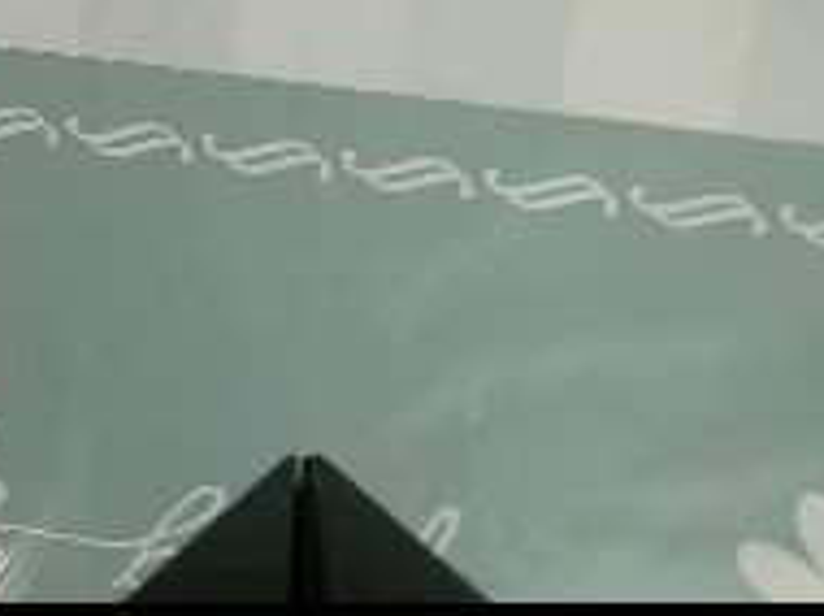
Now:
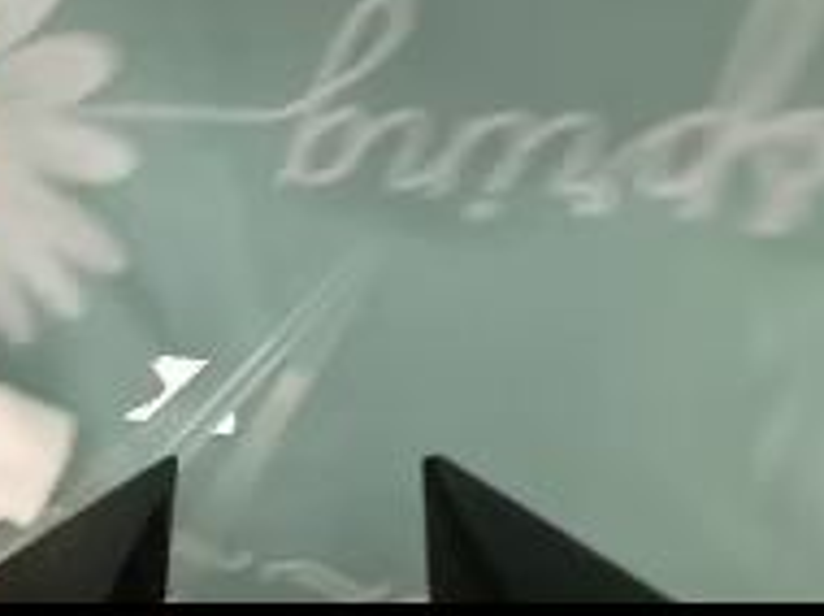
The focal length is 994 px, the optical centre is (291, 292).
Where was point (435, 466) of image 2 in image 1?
on the gripper
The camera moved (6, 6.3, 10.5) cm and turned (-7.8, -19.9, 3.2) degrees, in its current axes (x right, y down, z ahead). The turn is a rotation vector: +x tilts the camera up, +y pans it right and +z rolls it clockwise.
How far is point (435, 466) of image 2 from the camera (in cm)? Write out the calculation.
Same point in image 1: it moves with the camera, so can't triangulate
Depth by eye ~ 19.0 cm
